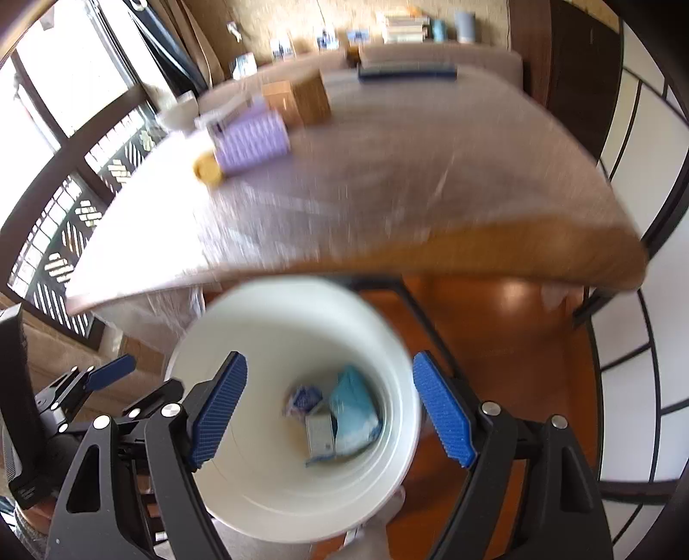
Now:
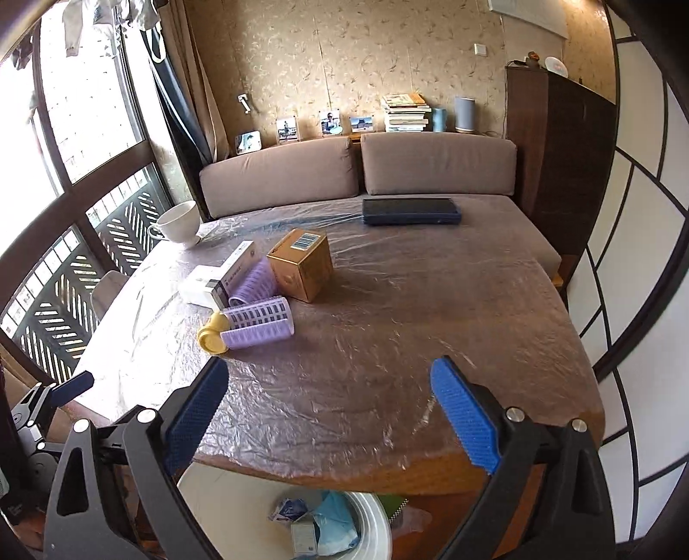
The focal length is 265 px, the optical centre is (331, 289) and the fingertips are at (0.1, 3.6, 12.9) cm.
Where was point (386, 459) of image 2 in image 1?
[398, 232]
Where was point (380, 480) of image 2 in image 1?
[394, 257]
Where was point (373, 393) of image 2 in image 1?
[375, 176]
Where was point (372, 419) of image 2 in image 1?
[377, 196]
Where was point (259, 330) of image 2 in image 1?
[254, 143]
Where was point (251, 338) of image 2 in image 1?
[246, 155]
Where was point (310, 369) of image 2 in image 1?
[306, 170]
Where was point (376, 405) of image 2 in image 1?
[380, 184]
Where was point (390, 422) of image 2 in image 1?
[399, 198]
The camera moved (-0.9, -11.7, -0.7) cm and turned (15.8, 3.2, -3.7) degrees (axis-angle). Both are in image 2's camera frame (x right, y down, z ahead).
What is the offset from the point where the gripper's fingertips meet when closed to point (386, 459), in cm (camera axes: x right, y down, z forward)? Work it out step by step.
In image 1: (398, 232)
Lens distortion: too large to triangulate
Depth by eye ≈ 16.7 cm
Right of the camera ≈ 4.1 cm
Down from the camera ≈ 12.9 cm
Offset = (right, down, depth) − fingertips = (4.1, 12.9, 16.7) − (0.1, 3.6, 12.9) = (4.0, 9.3, 3.8) cm
If I closed now, would that point be between the fingertips? no
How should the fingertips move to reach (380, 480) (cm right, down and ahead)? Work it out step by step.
In image 1: (394, 257)
Lens distortion: too large to triangulate
Depth by eye ≈ 15.6 cm
Right of the camera ≈ 3.6 cm
Down from the camera ≈ 14.1 cm
Offset = (right, down, depth) − fingertips = (3.6, 14.1, 15.6) − (0.1, 3.6, 12.9) = (3.5, 10.5, 2.7) cm
If I closed now, would that point be between the fingertips? no
